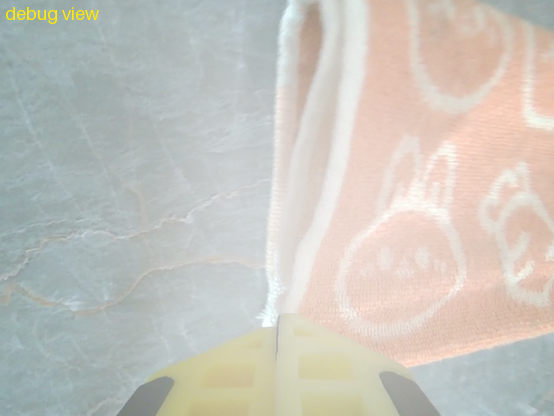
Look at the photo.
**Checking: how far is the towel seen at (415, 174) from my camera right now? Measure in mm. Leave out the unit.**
124

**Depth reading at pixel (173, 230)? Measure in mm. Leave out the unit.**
102

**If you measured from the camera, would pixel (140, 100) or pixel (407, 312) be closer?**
pixel (140, 100)

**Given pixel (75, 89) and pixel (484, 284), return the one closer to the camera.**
pixel (75, 89)

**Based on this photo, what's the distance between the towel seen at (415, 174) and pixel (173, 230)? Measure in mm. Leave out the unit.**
87

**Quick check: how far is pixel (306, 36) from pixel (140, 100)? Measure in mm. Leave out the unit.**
53

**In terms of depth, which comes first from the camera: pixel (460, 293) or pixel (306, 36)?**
pixel (306, 36)

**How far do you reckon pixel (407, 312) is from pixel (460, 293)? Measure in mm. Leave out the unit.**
27

